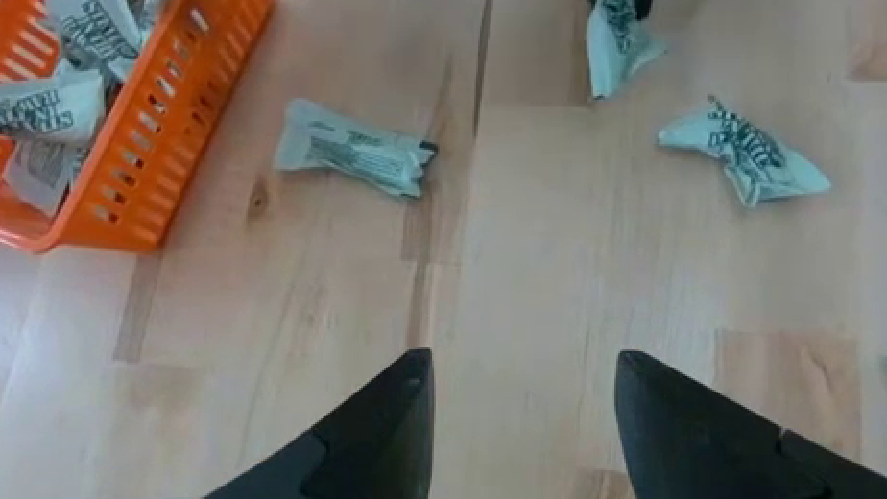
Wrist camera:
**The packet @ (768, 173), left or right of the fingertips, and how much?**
8.8 centimeters right.

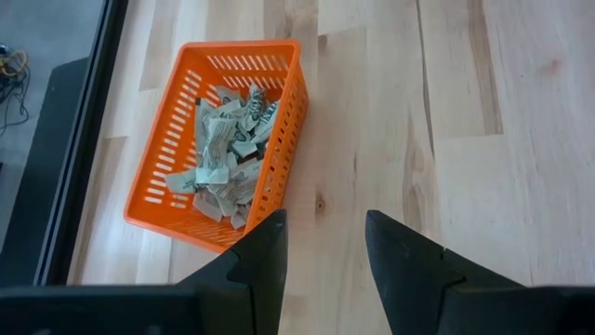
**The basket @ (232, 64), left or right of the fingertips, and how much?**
6.7 centimeters left.

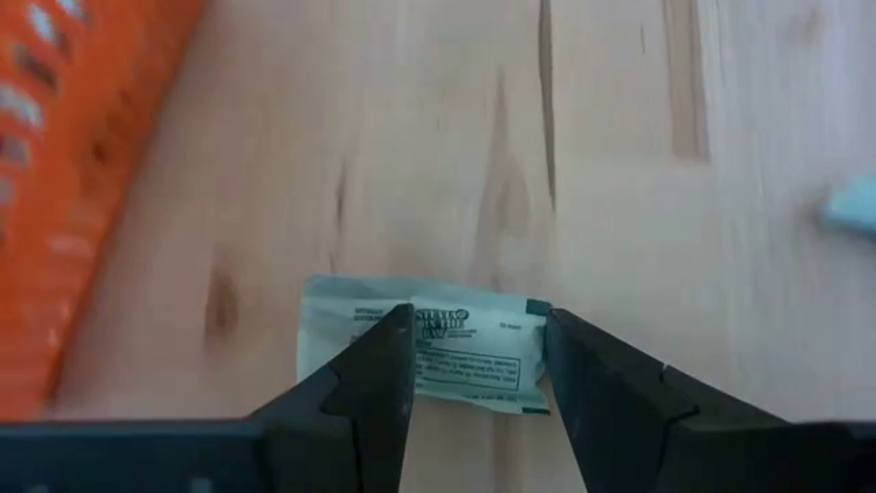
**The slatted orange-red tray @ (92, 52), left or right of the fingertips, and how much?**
8.2 centimeters left.

